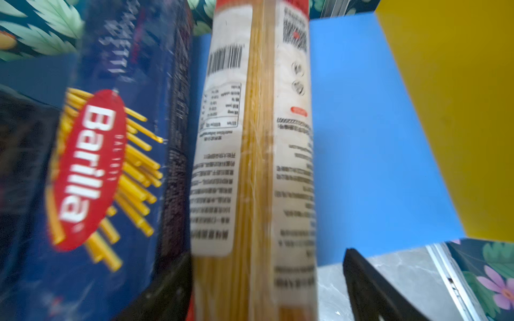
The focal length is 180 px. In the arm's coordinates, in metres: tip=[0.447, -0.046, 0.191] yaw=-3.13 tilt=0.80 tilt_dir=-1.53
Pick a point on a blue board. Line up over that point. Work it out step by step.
Blue board: pixel (384, 206)
Going straight down, the gripper lands at: (266, 257)
Error right in the image: about 0.083 m
Error up in the image: about 0.026 m
Image right, in the arm's axes = (cos(yaw), sin(yaw)) = (cos(-3.13), sin(-3.13)) = (-1.000, -0.012)
Image up, in the arm's axes = (-sin(yaw), cos(yaw)) = (0.012, -1.000)
Move = error right * image right + error up * image up = 0.083 * (-1.000, -0.012) + 0.026 * (0.012, -1.000) = (-0.083, -0.027) m
New position = tip + move = (0.447, -0.046) + (-0.083, -0.027) = (0.364, -0.073) m
Distance to move = sqrt((-0.083)^2 + (-0.027)^2) = 0.087 m
Already lined up (within 0.02 m)? 0.087 >= 0.02, so no
